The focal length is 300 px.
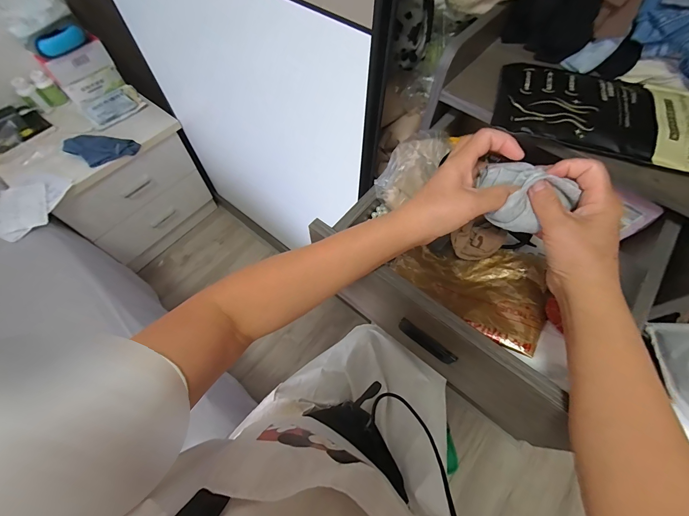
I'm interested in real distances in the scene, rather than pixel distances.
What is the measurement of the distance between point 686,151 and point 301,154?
131.8 cm

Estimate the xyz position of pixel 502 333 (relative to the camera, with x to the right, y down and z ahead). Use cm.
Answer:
(18.0, 8.6, 34.6)

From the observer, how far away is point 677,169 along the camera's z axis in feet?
1.185

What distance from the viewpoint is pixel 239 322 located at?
0.285m

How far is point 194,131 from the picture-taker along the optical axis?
43.95 inches

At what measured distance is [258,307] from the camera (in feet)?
0.933

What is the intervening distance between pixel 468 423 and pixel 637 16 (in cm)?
110.5

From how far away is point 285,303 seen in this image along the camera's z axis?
0.292 m

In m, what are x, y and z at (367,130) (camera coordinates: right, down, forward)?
(0.037, -0.202, 0.477)

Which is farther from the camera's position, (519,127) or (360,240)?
(519,127)

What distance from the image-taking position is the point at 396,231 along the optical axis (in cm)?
28.6

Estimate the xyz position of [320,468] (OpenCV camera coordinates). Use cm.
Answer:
(-2.2, 18.9, 27.3)

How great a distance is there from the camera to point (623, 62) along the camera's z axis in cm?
45.8

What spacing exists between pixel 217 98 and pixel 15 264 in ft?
2.609

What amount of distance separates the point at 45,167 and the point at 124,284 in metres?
0.498

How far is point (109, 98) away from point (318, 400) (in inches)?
47.47

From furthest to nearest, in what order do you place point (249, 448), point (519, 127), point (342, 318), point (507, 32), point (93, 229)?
1. point (342, 318)
2. point (93, 229)
3. point (507, 32)
4. point (519, 127)
5. point (249, 448)

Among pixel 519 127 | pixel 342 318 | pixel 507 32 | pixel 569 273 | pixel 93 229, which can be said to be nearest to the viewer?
pixel 569 273

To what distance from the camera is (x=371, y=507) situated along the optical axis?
0.827 ft

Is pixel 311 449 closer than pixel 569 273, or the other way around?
pixel 569 273

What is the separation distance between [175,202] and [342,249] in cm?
114.3

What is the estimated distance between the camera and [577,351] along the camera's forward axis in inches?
9.86

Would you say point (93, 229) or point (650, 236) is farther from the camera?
point (93, 229)
